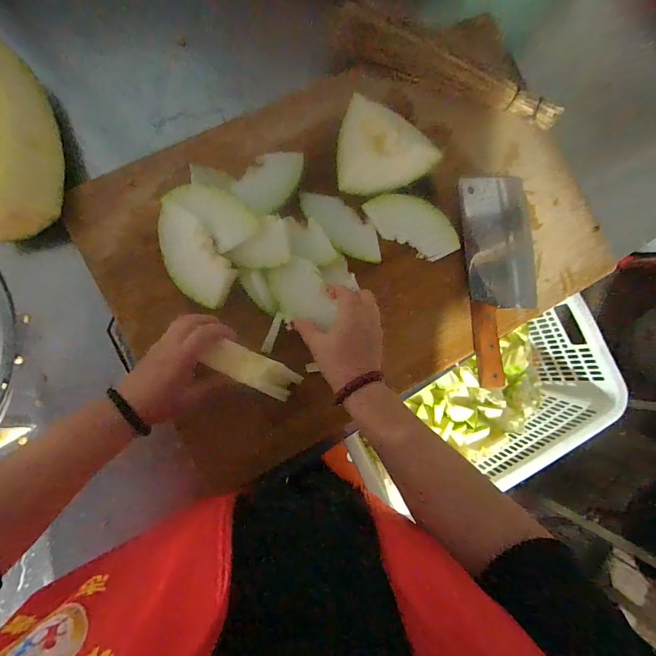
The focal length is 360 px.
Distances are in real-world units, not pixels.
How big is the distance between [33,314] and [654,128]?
110.6 cm

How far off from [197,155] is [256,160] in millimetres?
75

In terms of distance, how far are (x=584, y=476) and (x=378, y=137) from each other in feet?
3.661

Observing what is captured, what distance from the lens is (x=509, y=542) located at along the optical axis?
299 millimetres

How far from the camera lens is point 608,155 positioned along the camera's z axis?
2.555 feet

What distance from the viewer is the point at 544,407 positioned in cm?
81.6

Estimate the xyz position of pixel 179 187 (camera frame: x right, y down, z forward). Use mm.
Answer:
(-186, -176, 451)

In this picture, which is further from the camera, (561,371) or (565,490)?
(565,490)

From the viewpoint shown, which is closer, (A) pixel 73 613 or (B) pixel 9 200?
(A) pixel 73 613

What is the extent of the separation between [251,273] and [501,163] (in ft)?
1.281

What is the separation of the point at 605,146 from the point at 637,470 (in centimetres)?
77.0

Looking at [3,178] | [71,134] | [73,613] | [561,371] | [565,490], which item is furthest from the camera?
[565,490]

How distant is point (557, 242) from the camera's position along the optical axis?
0.525m

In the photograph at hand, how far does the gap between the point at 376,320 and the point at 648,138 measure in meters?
0.745

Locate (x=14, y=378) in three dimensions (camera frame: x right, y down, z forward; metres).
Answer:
(-0.394, 0.063, 0.453)

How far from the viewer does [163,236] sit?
44.6 centimetres

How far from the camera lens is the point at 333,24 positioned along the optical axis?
499mm

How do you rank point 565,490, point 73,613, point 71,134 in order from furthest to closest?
point 565,490 → point 71,134 → point 73,613

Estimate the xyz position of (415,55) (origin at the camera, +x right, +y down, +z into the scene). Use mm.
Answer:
(122, -380, 503)

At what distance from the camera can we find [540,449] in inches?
28.17

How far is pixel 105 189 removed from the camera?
1.458 feet

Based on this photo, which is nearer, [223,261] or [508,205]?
[223,261]

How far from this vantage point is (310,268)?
445 mm
